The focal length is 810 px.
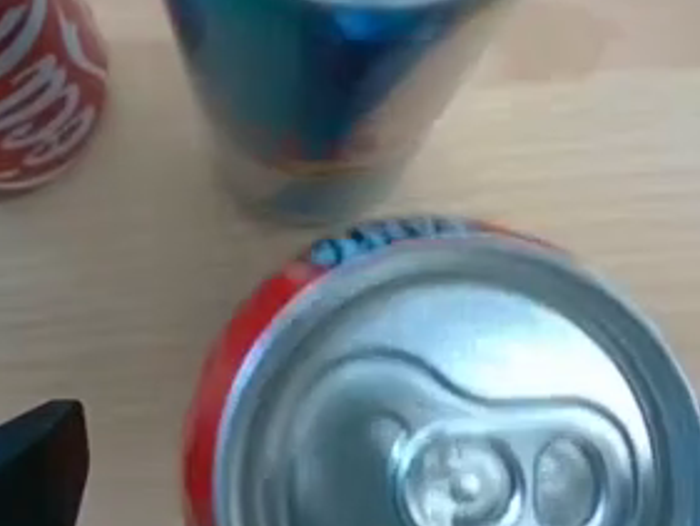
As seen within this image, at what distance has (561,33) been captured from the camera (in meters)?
0.234

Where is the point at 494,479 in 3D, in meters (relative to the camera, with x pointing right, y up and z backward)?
(0.016, -0.024, -0.089)

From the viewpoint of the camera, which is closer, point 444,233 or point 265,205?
point 444,233

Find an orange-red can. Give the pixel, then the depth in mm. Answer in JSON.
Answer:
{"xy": [449, 474], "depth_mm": 89}

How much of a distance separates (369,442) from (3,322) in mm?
148

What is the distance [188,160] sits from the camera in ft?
0.701

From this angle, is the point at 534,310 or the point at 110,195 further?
the point at 110,195

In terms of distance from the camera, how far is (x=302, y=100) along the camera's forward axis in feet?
0.360

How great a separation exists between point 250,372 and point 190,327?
12.6 cm

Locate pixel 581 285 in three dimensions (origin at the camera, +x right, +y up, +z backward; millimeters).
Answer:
(26, -3, -93)

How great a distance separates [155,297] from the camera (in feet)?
0.688

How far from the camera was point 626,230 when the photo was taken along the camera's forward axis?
0.229 metres

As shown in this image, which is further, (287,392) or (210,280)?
(210,280)

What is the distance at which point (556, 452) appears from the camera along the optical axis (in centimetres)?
9.0

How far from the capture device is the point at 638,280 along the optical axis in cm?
22.7

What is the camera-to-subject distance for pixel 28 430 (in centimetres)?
9.1

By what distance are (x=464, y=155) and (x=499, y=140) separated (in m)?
0.011

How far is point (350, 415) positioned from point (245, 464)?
0.50 inches
